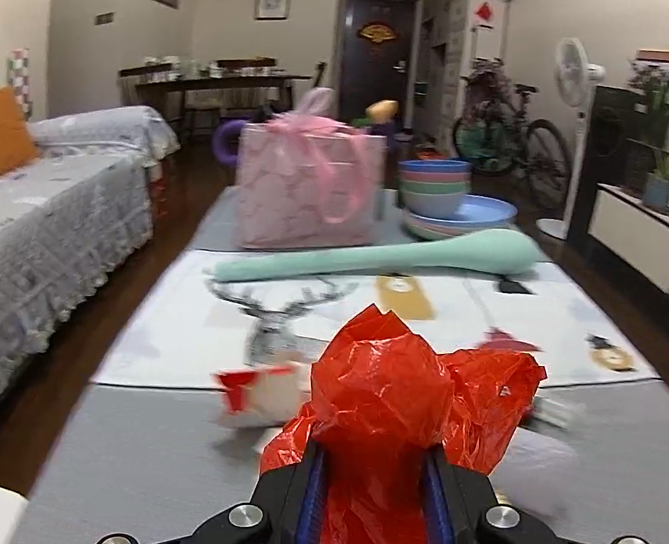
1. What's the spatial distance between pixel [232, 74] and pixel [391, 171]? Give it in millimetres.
Estimated: 1569 millimeters.
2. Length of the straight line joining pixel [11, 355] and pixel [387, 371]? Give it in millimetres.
Roughly 1080 millimeters.
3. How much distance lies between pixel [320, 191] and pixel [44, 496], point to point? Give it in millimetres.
I get 453 millimeters.
